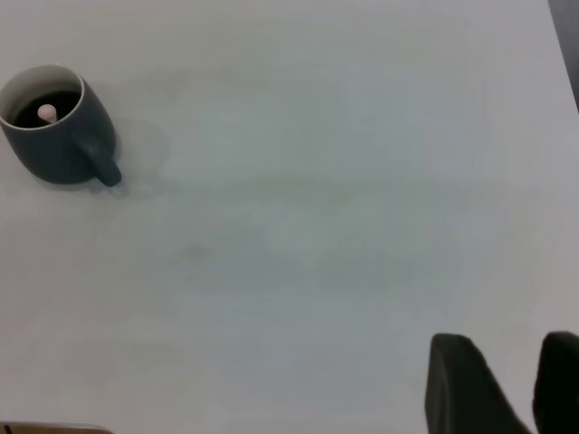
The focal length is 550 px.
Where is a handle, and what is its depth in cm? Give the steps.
Location: (109, 175)
Opposite edges: (85, 137), (115, 184)
Size in the image = √((115 − 85)² + (184 − 137)²) = 56 px
True size ≈ 5.6 cm
Depth = focal length × true size / size in the image = 550 × 5.6 / 56 = 55.0 cm
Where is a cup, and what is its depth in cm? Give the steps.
Location: (67, 151)
Opposite edges: (18, 157), (103, 108)
Size in the image = √((103 − 18)² + (157 − 108)²) = 98 px
True size ≈ 9.1 cm
Depth = focal length × true size / size in the image = 550 × 9.1 / 98 = 51.1 cm
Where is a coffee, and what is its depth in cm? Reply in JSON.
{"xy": [63, 99], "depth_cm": 52.8}
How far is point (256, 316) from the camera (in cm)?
48.9
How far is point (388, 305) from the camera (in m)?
0.495
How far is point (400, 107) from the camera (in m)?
0.609
